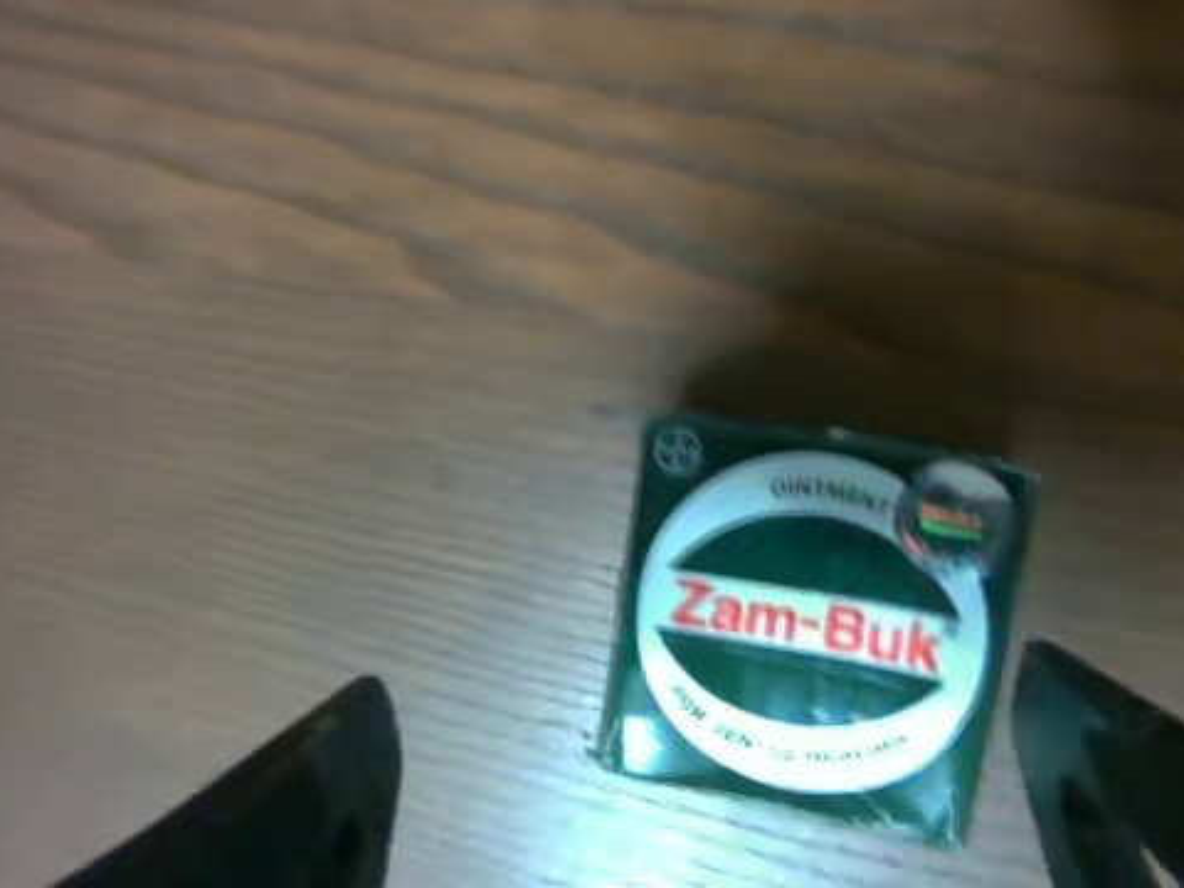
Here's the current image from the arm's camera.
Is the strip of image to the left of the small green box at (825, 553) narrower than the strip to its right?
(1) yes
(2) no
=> (2)
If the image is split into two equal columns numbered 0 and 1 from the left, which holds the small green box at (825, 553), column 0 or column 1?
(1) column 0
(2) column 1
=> (2)
